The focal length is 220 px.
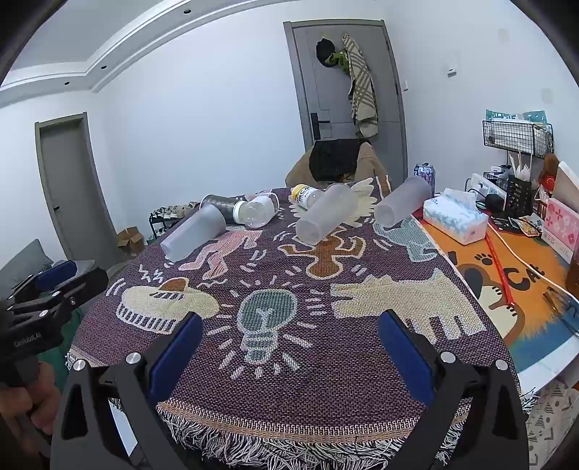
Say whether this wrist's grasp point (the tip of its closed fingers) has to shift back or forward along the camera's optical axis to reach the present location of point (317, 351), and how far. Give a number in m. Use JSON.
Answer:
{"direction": "forward", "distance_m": 0.087}

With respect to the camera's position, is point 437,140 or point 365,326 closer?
point 365,326

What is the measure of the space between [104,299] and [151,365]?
0.415 meters

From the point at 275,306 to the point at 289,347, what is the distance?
2.85 inches

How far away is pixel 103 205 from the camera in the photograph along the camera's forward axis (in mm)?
2011

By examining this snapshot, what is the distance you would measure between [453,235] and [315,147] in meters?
0.970

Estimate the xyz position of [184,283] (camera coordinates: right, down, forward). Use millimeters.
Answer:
(-189, 64, 364)

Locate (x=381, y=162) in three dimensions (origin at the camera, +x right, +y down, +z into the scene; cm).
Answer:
(80.0, -73.7, 170.6)

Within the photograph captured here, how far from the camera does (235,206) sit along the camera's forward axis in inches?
21.89

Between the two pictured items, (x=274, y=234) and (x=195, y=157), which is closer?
(x=274, y=234)

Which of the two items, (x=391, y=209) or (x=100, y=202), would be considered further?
(x=100, y=202)

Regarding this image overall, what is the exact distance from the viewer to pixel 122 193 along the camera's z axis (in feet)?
6.803

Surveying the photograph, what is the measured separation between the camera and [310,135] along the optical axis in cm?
168.2

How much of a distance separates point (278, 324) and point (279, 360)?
54 millimetres

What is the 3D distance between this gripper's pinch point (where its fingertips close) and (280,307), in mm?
164

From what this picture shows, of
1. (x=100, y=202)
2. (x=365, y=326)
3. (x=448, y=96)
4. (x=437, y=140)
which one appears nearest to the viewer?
(x=365, y=326)

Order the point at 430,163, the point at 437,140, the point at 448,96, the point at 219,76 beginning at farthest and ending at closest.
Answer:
the point at 219,76 → the point at 430,163 → the point at 437,140 → the point at 448,96

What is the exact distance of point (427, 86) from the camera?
0.942m

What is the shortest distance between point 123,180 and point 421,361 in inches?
114.14

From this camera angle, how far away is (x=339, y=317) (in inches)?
10.06

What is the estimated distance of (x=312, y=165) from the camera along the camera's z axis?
1147 millimetres

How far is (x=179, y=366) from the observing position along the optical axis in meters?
0.079

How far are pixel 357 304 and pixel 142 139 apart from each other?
8.267 ft

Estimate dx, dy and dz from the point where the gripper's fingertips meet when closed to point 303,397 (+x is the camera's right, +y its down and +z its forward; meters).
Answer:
(0.012, 0.101, 0.042)

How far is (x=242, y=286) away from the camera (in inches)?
13.07

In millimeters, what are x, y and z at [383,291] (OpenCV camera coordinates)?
(126, 59, 276)

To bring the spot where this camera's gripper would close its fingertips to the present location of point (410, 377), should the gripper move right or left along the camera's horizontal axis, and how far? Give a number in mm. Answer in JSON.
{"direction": "right", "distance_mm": 49}
